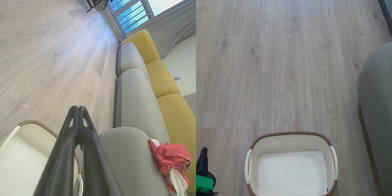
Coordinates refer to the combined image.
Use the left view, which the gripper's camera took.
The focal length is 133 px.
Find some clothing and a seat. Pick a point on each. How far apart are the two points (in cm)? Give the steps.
Clothing: pixel (169, 160), depth ≈ 54.1 cm
Seat: pixel (131, 160), depth ≈ 56.3 cm
Difference across the image ≈ 15.5 cm
Depth difference = 56.3 − 54.1 = 2.2 cm
Total distance = √(difference across the image² + depth difference²) = √(15.5² + 2.2²) = 15.7 cm
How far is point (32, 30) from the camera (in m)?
0.84
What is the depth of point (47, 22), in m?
1.02
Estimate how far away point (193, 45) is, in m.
2.76
